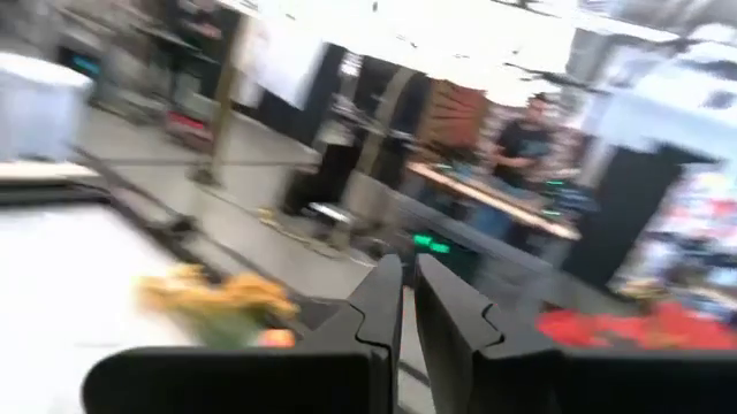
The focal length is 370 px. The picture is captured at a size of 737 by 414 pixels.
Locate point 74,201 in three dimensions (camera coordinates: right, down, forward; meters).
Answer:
(-0.489, -0.011, 0.599)

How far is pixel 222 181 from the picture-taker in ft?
10.514

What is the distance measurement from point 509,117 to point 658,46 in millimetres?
1323

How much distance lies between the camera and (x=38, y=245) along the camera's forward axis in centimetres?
48.2

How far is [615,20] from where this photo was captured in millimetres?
3089

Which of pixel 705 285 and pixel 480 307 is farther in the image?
pixel 705 285

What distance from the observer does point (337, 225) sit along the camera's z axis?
305.5cm

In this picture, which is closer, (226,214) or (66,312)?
(66,312)

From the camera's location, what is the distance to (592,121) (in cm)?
321.8

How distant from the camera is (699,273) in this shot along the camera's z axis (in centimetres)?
295.9

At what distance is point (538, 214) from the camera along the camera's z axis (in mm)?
2689

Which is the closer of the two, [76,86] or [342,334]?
[342,334]

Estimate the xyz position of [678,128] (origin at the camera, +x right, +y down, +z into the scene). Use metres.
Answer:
(2.519, -0.666, 3.024)

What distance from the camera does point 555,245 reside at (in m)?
2.606

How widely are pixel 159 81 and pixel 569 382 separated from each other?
4386 millimetres

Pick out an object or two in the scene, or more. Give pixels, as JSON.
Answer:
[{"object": "thin slit", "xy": [405, 286]}]

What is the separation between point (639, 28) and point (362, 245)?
2.918 m

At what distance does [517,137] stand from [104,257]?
3141 millimetres
